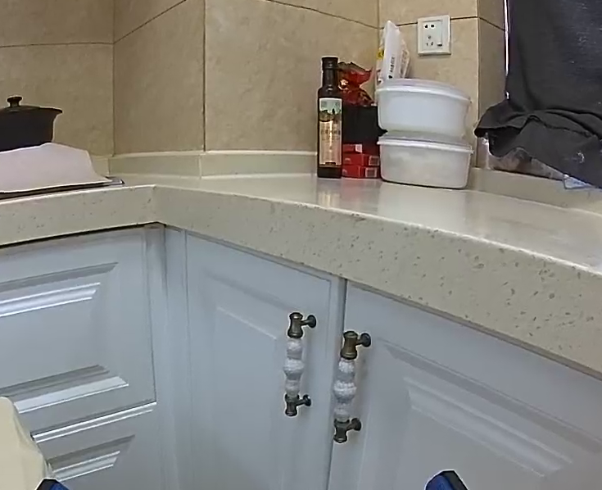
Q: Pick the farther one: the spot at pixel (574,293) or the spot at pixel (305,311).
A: spot at pixel (305,311)
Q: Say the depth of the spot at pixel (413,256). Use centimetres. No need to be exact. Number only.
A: 38
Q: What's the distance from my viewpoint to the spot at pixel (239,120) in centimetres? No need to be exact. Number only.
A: 92
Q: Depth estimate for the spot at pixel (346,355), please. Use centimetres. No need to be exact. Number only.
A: 45
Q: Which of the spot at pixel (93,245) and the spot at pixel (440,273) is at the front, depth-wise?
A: spot at pixel (440,273)
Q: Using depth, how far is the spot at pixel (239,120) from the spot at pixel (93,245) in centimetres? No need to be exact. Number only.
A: 37
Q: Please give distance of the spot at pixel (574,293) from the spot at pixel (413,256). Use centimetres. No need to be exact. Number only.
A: 13
